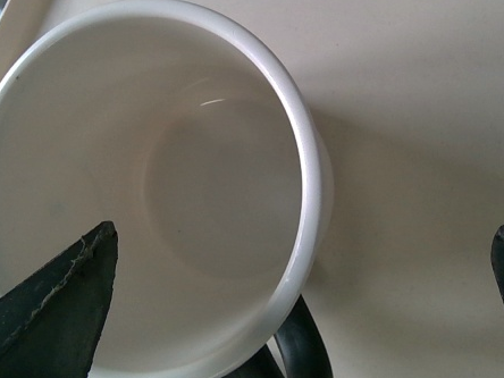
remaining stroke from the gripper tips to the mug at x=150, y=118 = 8 centimetres.
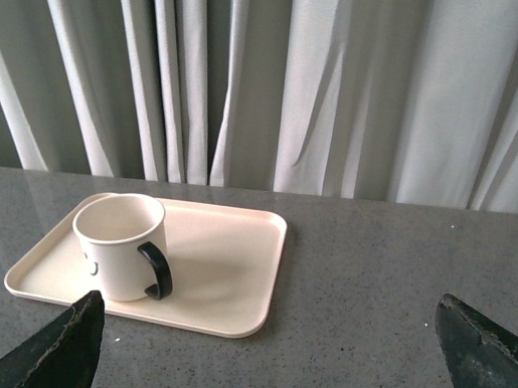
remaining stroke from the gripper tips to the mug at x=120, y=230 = 31 centimetres.
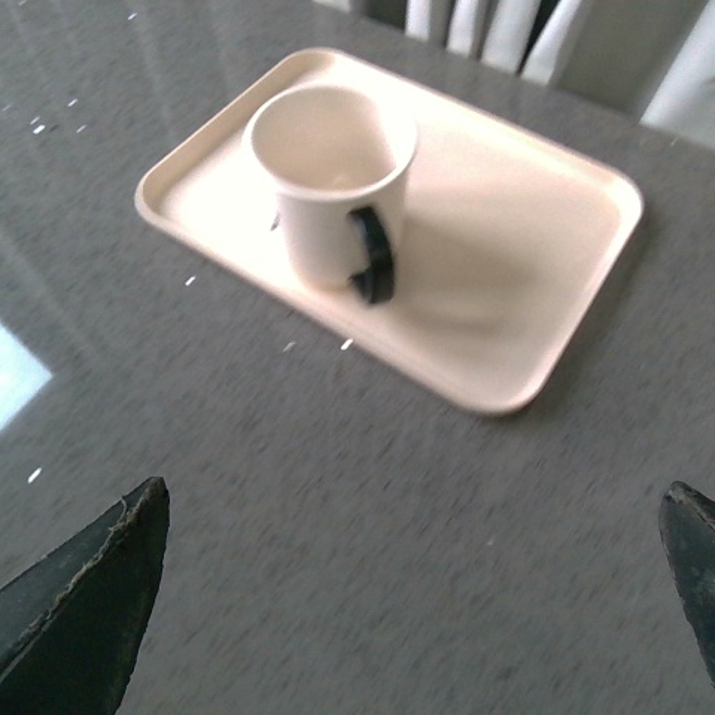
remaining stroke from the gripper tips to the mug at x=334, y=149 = 29 centimetres.
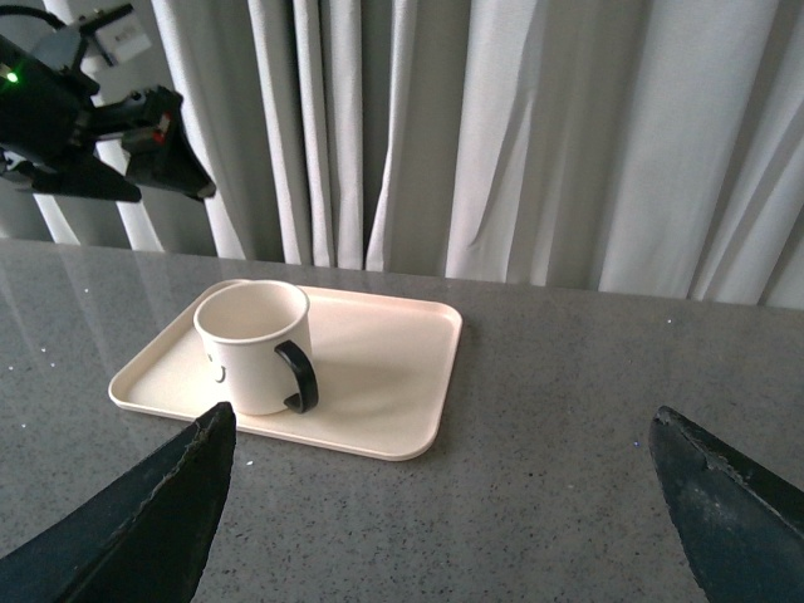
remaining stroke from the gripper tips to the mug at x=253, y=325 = 31 centimetres.
